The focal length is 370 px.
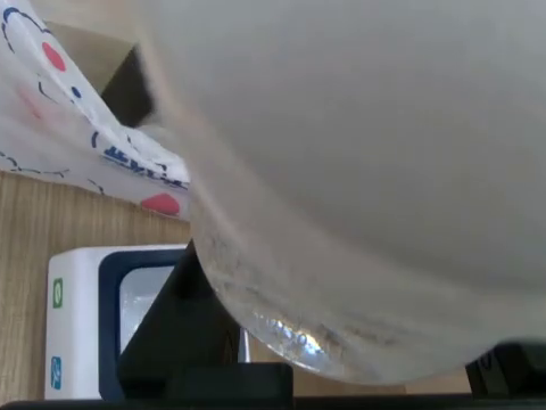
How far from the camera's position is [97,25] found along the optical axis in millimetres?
289

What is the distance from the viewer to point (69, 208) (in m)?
0.25

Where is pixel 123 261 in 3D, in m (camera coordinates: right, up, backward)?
(-0.083, -0.031, -0.215)

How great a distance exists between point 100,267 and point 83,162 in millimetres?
76

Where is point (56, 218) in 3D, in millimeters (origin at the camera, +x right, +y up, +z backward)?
(-136, -8, -245)

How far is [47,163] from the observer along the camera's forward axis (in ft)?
0.81

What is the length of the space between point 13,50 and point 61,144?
0.195ft

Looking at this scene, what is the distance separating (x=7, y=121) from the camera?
0.22 m

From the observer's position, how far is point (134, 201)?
0.28 meters

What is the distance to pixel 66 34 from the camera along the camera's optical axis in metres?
0.28

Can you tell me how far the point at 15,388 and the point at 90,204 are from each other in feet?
0.37

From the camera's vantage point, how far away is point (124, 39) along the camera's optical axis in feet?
0.97

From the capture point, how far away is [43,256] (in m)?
0.24

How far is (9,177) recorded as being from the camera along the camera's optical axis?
23.5 cm

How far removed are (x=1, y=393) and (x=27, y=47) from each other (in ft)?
0.58

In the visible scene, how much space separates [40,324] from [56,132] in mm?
111

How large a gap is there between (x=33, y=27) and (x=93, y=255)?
111 mm

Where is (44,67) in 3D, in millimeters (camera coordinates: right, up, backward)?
(-107, 65, -184)
